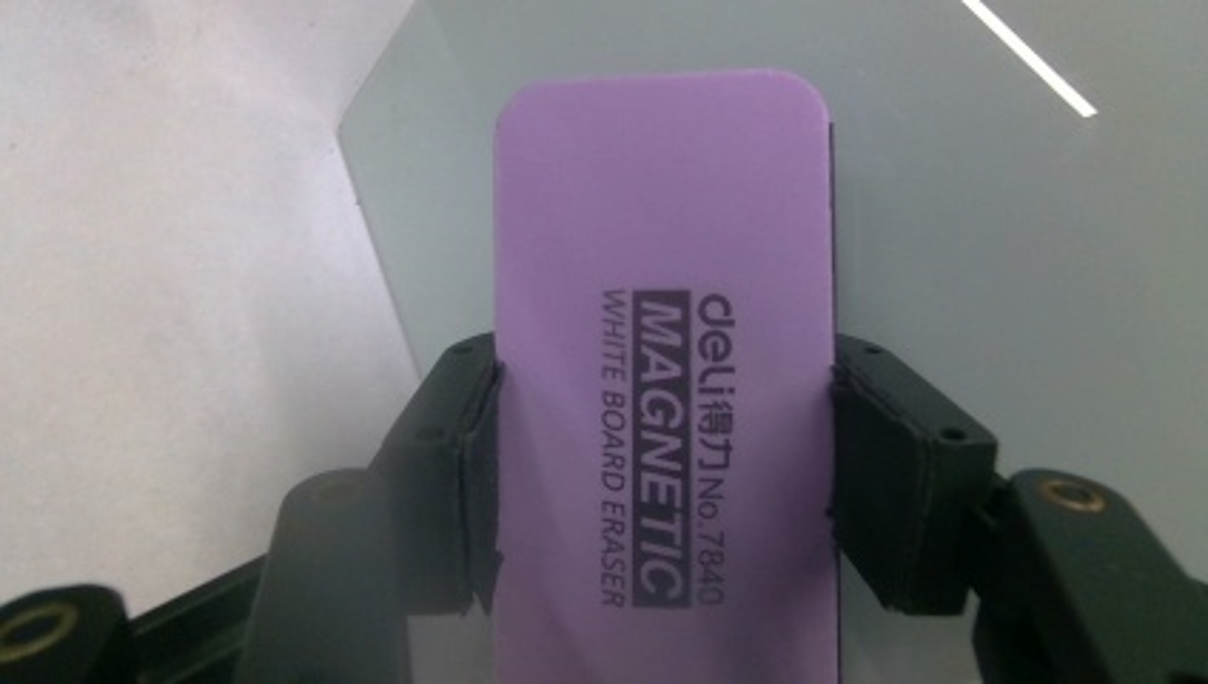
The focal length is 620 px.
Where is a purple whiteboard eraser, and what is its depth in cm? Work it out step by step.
Pixel: (665, 277)
Edges: (508, 377), (827, 377)
Size in pixels = 827 − 508 = 319 px
Real size ≈ 4.1 cm
Distance = focal length × real size ÷ size in pixels = 620 × 4.1 ÷ 319 = 8.0 cm
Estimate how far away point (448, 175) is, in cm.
17.7
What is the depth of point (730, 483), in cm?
7.7
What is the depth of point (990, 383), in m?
0.096
